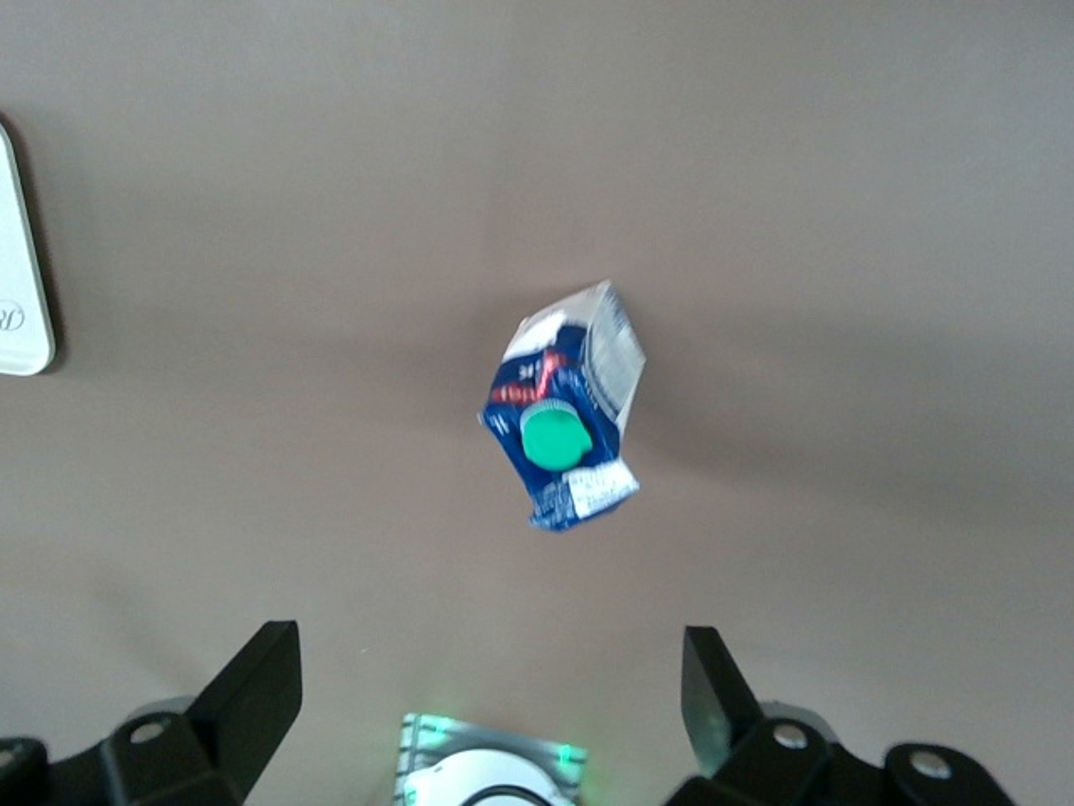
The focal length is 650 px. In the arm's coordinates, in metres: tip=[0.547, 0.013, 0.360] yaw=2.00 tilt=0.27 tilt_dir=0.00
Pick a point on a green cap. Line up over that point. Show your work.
Green cap: pixel (557, 440)
Going straight down, the gripper lands at: (554, 407)
Offset right in the image ≈ 0.002 m
Offset up in the image ≈ -0.017 m
Image right, in the arm's axes = (cos(yaw), sin(yaw)) = (cos(2.00), sin(2.00)) = (-0.416, 0.909)
Image up, in the arm's axes = (-sin(yaw), cos(yaw)) = (-0.909, -0.416)
Move = offset right · image right + offset up · image up = 0.002 · (-0.416, 0.909) + (-0.017) · (-0.909, -0.416) = (0.015, 0.009) m
New position = tip + move = (0.547, 0.013) + (0.015, 0.009) = (0.562, 0.022) m
Distance to move = √(0.015² + 0.009²) = 0.017 m
Lined up already (within 0.02 m)? 0.017 < 0.02, so yes
